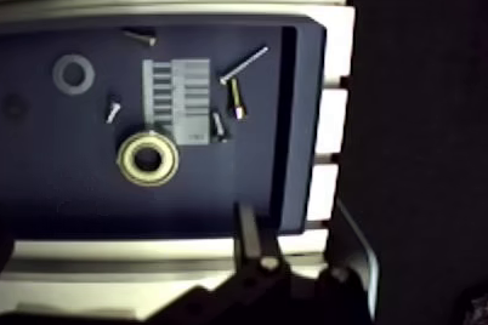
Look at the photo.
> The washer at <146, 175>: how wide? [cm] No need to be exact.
3 cm
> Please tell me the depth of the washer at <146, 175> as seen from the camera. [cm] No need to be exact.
26 cm
